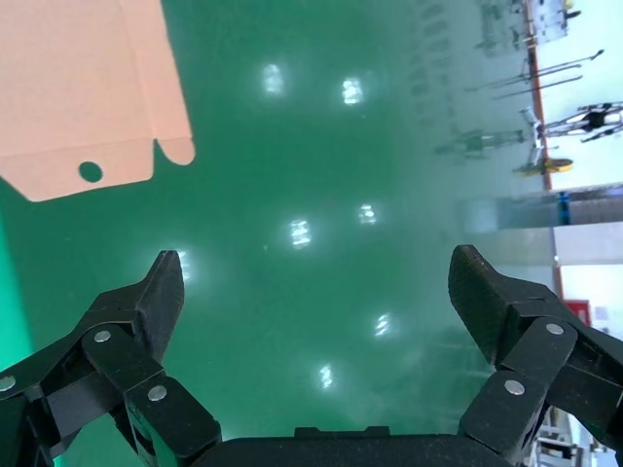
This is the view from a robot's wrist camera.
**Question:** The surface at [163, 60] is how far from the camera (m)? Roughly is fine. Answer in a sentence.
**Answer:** The surface at [163, 60] appears at a camera distance of 0.50 metres.

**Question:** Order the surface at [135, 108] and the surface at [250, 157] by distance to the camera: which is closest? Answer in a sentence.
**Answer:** Looking at the surface at [135, 108] and the surface at [250, 157], the camera sits closer to the surface at [135, 108].

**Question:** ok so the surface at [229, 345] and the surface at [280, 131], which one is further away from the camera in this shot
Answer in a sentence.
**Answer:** Checking the surface at [229, 345] against the surface at [280, 131], the farther from the camera turns out to be the surface at [280, 131].

